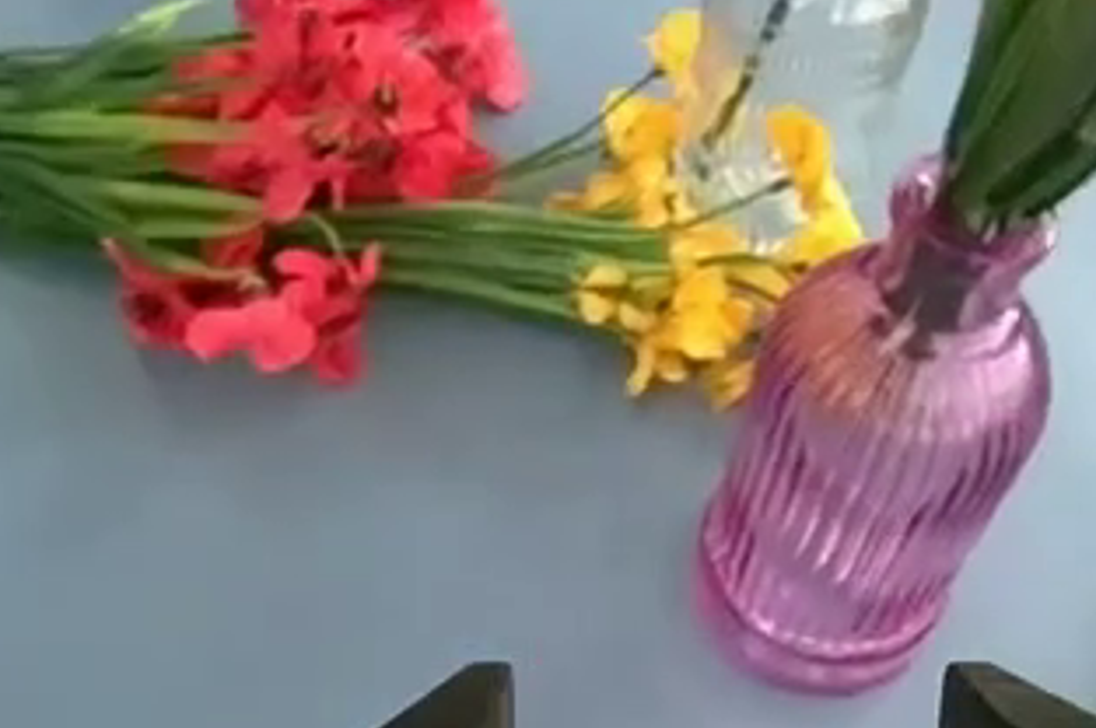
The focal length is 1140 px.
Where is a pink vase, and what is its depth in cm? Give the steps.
Location: (877, 467)
Edge pixels: (754, 369), (1002, 500)
Span in the image = sqrt((1002 - 754)^2 + (500 - 369)^2) = 280 px
Actual span ≈ 5.5 cm
Depth = focal length * actual span / span in the image = 1140 * 5.5 / 280 = 22.4 cm
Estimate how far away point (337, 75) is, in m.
0.314
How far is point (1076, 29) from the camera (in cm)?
14.6
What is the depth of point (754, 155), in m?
0.324
